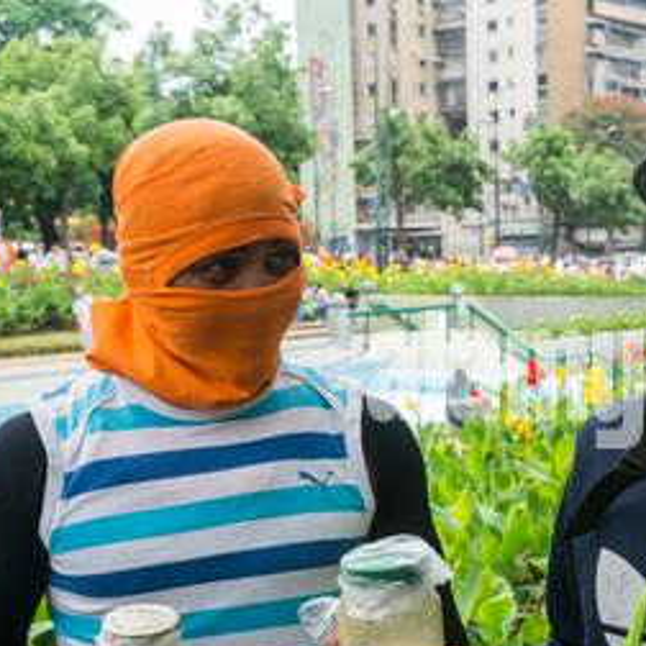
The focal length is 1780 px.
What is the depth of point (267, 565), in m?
1.805
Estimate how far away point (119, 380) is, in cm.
183.5
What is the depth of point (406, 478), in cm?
189.1
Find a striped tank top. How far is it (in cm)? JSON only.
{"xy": [211, 549], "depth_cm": 179.2}
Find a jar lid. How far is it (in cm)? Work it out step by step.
Pixel: (385, 567)
Opposite edges: (342, 567), (426, 567)
Size in the image = 426 − 342 = 84 px
Physical size ≈ 7.1 cm
Distance = focal length × physical size ÷ size in the image = 1780 × 7.1 ÷ 84 = 150.5 cm
